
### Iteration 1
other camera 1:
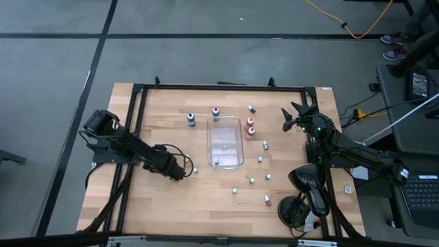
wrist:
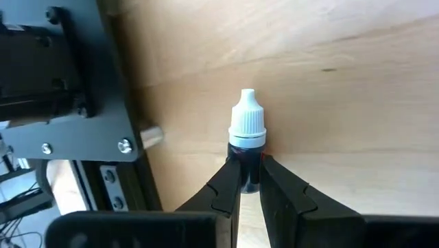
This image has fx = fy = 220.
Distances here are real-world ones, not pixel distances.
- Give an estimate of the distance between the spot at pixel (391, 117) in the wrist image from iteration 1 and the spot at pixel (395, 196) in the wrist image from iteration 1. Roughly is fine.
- The distance is about 0.03 m.

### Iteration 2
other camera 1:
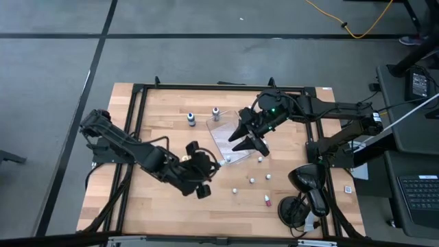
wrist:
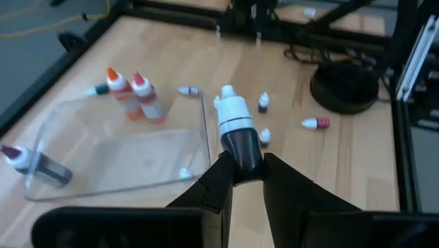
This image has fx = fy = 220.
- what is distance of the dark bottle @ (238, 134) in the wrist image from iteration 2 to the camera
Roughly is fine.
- Approximately 0.11 m.
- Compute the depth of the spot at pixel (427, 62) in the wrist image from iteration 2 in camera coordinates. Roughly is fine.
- Estimated at 0.49 m.
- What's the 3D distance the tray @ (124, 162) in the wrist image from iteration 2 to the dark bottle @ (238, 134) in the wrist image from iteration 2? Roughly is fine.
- Just about 0.35 m.
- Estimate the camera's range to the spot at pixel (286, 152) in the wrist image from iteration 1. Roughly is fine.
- It's roughly 0.11 m from the lens.
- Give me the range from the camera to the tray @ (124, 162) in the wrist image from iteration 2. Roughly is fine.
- The camera is 0.40 m from the tray @ (124, 162) in the wrist image from iteration 2.
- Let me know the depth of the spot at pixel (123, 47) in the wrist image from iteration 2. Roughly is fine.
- Approximately 0.57 m.
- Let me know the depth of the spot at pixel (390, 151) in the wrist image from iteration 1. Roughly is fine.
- Close to 0.09 m.
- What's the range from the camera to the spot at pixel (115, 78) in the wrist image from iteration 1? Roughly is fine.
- The spot at pixel (115, 78) in the wrist image from iteration 1 sits about 0.12 m away.
